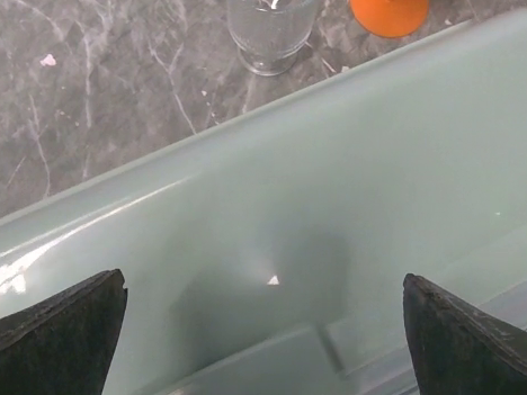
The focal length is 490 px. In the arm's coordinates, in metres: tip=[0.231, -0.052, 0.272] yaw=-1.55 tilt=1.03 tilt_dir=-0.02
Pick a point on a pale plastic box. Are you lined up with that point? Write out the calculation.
Pale plastic box: pixel (427, 169)
Going straight down, the gripper lands at: (259, 283)
Offset right in the image ~ 0.067 m
Offset up in the image ~ 0.048 m
Image right, in the arm's axes = (cos(yaw), sin(yaw)) = (cos(-1.55), sin(-1.55)) = (0.021, -1.000)
Image up, in the arm's axes = (-sin(yaw), cos(yaw)) = (1.000, 0.021)
Move = offset right * image right + offset up * image up = 0.067 * (0.021, -1.000) + 0.048 * (1.000, 0.021) = (0.049, -0.066) m
Target = tip + move = (0.231, -0.052) + (0.049, -0.066) = (0.280, -0.118) m
Length of the move = sqrt(0.049**2 + (-0.066)**2) = 0.082 m
Lined up (within 0.02 m)? 0.082 >= 0.02, so no
